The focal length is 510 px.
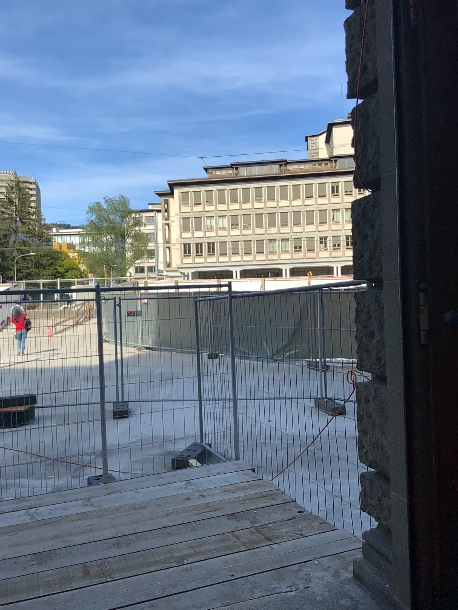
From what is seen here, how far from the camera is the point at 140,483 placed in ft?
14.9

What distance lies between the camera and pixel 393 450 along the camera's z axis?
2.46m

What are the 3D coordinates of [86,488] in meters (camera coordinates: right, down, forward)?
(-1.24, 1.66, 4.44)

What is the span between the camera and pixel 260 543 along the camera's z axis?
3.26 m

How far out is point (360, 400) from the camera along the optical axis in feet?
9.39

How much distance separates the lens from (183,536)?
3.39 meters

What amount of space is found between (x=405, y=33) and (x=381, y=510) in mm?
2203

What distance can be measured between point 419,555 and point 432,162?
4.94 feet

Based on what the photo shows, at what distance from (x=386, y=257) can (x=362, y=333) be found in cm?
54

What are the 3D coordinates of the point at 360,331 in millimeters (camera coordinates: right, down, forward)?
(741, 184, 2854)

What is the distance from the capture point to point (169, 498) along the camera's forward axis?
13.4 feet

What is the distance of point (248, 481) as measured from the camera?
4.40 metres

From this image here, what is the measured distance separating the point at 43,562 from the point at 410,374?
99.9 inches

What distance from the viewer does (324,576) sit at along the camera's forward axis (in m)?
2.85

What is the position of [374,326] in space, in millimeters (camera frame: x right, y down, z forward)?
(774, 149, 2691)

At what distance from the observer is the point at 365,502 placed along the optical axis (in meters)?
2.86

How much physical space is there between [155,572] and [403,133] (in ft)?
8.80
